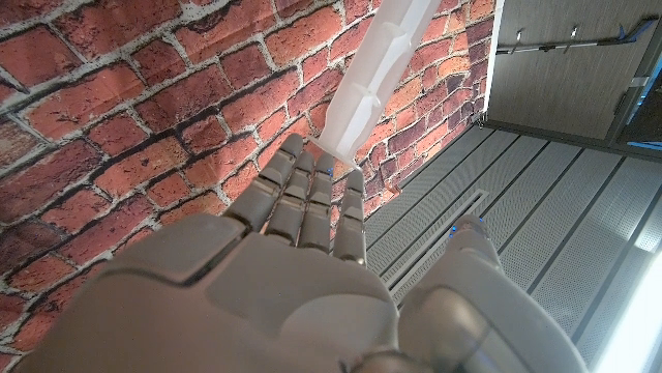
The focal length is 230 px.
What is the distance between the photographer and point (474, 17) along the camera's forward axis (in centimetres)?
83.8

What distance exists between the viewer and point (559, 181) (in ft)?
5.230

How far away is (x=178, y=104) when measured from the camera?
0.468 meters

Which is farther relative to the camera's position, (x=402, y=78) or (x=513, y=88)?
(x=513, y=88)

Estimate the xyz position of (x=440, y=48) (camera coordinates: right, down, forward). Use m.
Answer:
(0.363, -0.468, 0.795)

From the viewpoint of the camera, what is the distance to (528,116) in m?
1.973

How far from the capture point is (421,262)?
1.492 meters

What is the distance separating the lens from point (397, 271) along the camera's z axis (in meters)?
1.495

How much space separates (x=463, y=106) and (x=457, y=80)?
13.1cm

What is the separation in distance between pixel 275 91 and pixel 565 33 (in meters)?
2.049

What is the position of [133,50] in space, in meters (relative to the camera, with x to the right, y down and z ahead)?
(-0.369, -0.244, 0.421)

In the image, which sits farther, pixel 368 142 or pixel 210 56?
pixel 368 142

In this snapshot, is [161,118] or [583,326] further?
[583,326]

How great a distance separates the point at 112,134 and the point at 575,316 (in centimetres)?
181.0

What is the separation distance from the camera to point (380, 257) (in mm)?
1597

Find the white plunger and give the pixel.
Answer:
(378,67)

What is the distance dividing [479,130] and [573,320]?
1.672m

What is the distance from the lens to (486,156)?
1982 millimetres
